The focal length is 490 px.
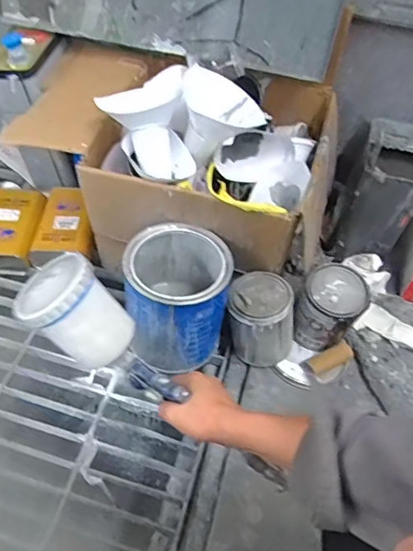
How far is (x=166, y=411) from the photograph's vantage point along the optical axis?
0.59 metres

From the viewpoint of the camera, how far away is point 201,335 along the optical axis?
2.596 ft

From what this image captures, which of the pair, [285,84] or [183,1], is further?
[285,84]

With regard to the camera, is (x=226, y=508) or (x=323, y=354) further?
(x=323, y=354)

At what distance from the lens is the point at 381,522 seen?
16.63 inches

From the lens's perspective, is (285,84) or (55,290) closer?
(55,290)

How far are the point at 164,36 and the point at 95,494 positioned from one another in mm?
776

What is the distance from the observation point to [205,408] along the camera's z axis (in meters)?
0.57

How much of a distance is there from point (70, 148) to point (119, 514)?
572mm

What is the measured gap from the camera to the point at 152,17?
0.88 meters

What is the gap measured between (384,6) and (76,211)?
2.111ft

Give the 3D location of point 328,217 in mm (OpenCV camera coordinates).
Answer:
(236, -112, 983)

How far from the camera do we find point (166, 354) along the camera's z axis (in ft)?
2.68

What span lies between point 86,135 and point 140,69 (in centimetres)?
23.4

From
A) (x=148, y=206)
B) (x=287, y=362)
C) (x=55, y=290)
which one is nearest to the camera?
(x=55, y=290)

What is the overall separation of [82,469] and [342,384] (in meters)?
0.47

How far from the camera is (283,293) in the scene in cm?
80.5

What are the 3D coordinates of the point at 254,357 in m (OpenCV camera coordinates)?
(0.082, 0.145, 0.867)

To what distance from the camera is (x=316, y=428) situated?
1.470ft

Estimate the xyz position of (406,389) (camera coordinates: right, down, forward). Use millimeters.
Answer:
(359, 207, 904)

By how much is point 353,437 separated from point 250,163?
52.6 centimetres

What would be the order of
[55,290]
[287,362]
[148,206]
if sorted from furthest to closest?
[287,362]
[148,206]
[55,290]

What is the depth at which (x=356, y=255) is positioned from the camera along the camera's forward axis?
97.6 cm
